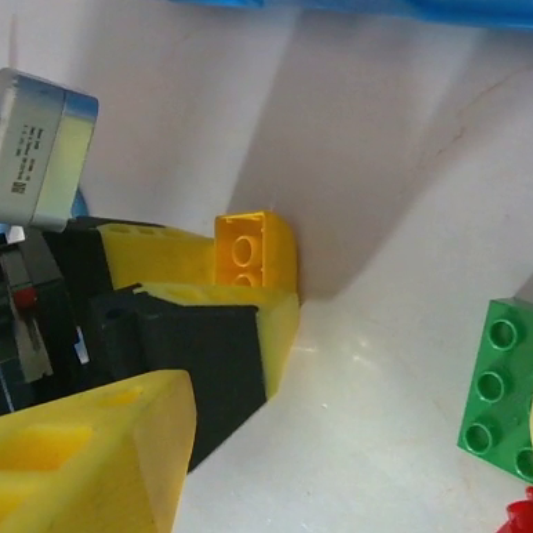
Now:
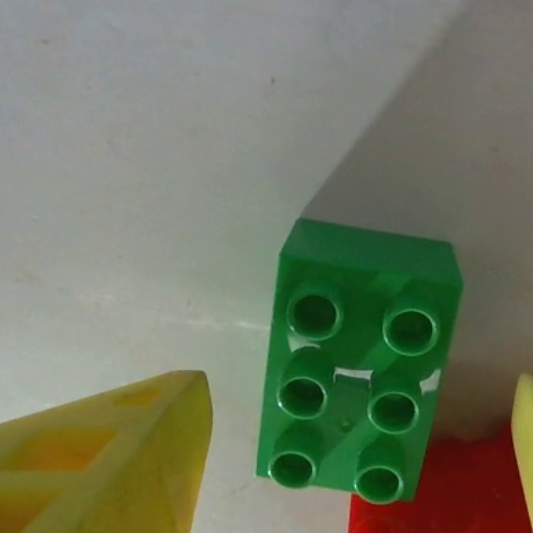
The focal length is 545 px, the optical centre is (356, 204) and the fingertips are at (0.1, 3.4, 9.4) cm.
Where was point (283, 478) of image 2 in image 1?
[471, 444]
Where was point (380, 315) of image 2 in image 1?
out of view
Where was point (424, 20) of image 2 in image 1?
out of view
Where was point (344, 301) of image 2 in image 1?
[520, 328]
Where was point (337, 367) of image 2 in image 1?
[515, 374]
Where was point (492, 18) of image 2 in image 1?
out of view
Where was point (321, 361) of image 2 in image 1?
[502, 364]
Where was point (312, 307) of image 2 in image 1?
[501, 328]
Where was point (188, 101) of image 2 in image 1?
[462, 225]
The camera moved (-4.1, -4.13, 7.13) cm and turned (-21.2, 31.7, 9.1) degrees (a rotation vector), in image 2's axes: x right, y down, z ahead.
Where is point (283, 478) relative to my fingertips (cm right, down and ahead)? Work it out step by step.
Same point in image 1: (471, 444)
Lens distortion: small
Without the rotation = (471, 444) rotated by (21.2, -31.7, -9.1) degrees = (181, 232)
Disparity in y = 232 − 478 = -246 px
Pixels from centre = 232 − 204 = 28 px
Depth = (focal length × move down − pixels from centre × move ahead) ÷ disparity = (545 × (-4.13) − 28 × 7.13) ÷ (-246) = (-2250.85 − 199.64) ÷ (-246) = -2450.49 ÷ (-246) = 10.0 cm
Right of the camera = (x − centre x) × depth ÷ focal length = (283 − 356) × 10.0 ÷ 545 = -1.3 cm
Down from the camera = (y − centre y) × depth ÷ focal length = (478 − 204) × 10.0 ÷ 545 = 5.0 cm
From the fingertips = (right, down, depth) − fingertips = (-1.3, 5.0, 10.0) − (0.1, 3.4, 9.4) = (-1.4, 1.6, 0.6) cm
Would closing now pinch that exact spot? maybe
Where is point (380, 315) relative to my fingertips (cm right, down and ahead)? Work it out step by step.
Same point in image 1: out of view, so can't triangulate
Estimated depth ≈ 9.2 cm
Right of the camera = (x − centre x) × depth ÷ focal length = (380 − 356) × 9.2 ÷ 545 = 0.4 cm
Down from the camera = (y − centre y) × depth ÷ focal length = (315 − 204) × 9.2 ÷ 545 = 1.9 cm
From the fingertips = (right, down, depth) − fingertips = (0.4, 1.9, 9.2) − (0.1, 3.4, 9.4) = (0.3, -1.5, -0.2) cm
Would closing now pinch that exact spot? maybe
